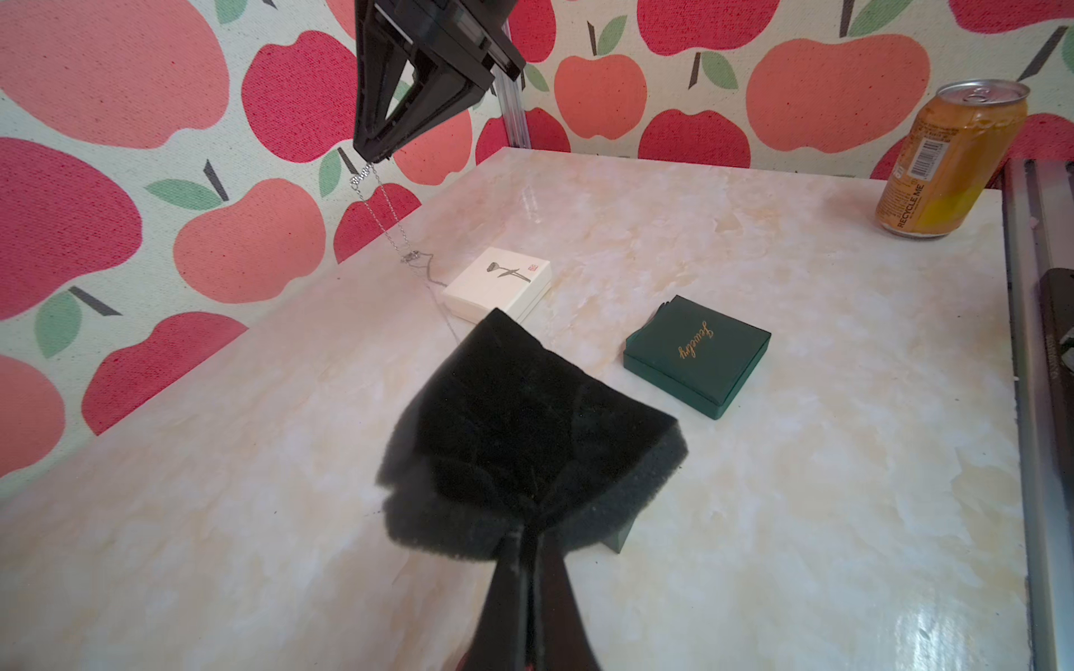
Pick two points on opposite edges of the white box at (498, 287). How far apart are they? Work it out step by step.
Actual span ≈ 9.5 cm
Edge pixels: (457, 277), (539, 298)
Span in pixels = √((539 − 457)² + (298 − 277)²) = 85 px
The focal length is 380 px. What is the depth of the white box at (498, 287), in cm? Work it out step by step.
Depth = focal length × actual span / span in pixels = 380 × 9.5 / 85 = 42.5 cm
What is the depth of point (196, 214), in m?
0.465
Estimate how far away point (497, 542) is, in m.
0.085
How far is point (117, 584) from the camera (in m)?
0.292
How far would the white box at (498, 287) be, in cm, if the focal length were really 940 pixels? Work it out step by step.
Depth = focal length × actual span / span in pixels = 940 × 9.5 / 85 = 105.1 cm
